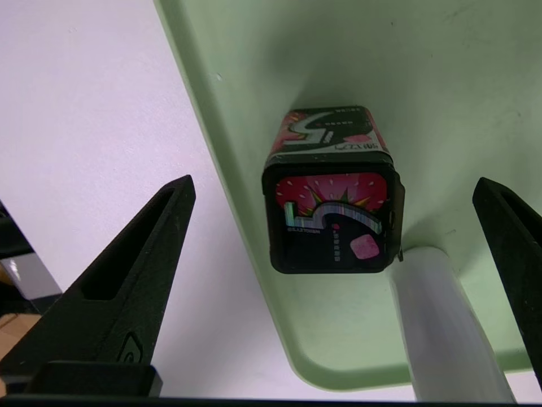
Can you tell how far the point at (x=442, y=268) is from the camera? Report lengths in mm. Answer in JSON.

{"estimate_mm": 184}

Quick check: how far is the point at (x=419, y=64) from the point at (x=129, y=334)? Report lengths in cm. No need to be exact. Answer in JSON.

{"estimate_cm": 16}

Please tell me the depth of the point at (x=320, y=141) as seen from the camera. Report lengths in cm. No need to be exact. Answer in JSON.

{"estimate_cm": 13}

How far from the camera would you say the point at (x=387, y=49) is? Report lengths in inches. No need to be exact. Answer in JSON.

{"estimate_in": 6}

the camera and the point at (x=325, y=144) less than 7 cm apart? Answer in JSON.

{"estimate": false}

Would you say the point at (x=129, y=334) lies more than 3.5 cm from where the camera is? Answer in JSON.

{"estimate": true}

